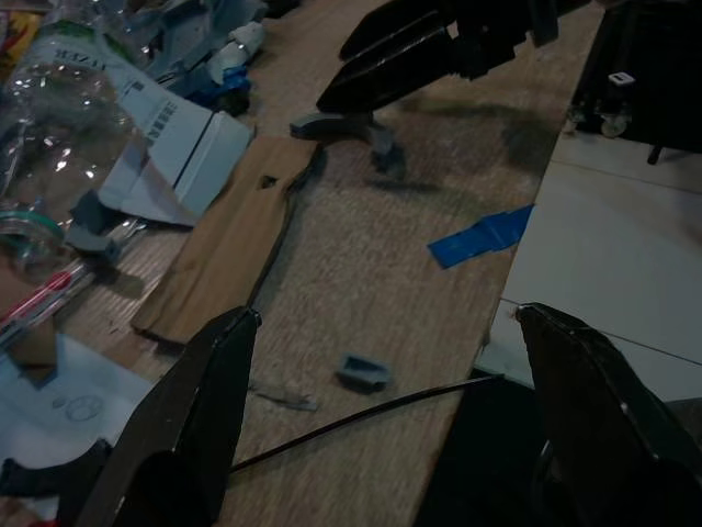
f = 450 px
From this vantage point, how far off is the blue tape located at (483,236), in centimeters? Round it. 21 cm.
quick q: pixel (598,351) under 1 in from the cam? No.
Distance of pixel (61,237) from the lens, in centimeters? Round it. 21 cm.
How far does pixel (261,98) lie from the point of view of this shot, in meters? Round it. 0.30 m.
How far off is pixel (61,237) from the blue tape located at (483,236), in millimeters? 200 mm.
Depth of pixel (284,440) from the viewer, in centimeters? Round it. 15 cm.
